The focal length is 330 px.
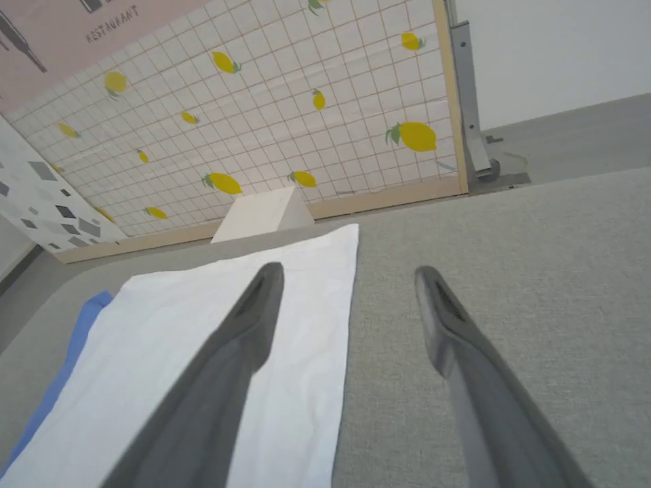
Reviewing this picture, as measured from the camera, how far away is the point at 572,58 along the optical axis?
0.762 meters

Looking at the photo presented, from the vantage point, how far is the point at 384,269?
0.327 m

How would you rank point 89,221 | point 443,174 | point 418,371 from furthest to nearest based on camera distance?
point 89,221 → point 443,174 → point 418,371

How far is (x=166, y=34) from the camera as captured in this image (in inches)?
30.04

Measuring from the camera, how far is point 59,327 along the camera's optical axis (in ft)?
1.658

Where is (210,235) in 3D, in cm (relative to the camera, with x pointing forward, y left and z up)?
(126.2, 43.1, 3.2)

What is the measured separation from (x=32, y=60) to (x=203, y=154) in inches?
19.33

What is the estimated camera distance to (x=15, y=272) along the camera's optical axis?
6.001 feet

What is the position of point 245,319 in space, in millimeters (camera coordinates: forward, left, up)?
(83, 20, -19)

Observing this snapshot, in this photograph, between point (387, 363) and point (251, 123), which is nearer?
point (387, 363)

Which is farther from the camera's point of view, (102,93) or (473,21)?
(102,93)

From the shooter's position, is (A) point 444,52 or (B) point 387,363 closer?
(B) point 387,363

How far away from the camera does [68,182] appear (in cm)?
119.5

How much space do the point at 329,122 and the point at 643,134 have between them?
0.779 meters

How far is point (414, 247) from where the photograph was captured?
1.105 feet

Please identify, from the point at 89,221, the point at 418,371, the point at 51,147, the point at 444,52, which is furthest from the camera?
the point at 89,221

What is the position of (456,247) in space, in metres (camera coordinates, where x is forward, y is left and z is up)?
(0.315, -0.126, -0.003)

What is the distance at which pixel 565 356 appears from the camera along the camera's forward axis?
0.679ft

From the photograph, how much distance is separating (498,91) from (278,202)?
2.196ft

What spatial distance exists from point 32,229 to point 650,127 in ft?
7.310

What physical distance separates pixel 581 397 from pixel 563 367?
2.0 cm

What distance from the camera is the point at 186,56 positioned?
79.0cm

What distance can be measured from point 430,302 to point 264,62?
824 millimetres
